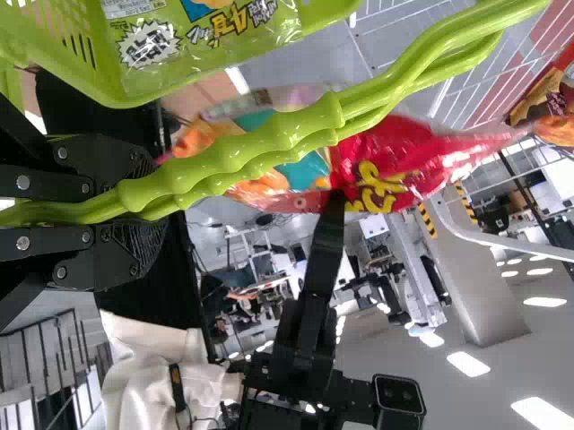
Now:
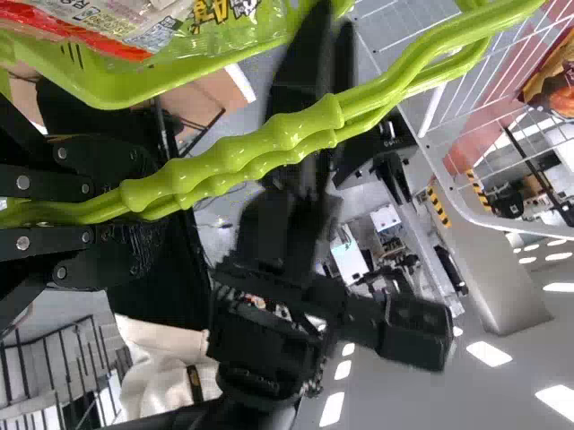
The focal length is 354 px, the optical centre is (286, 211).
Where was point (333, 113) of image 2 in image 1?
moved
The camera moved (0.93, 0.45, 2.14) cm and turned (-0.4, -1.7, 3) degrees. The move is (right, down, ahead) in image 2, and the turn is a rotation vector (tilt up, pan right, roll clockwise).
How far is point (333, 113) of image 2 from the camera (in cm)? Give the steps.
In image 1: it moved, so can't triangulate
Depth by eye: about 14.2 cm
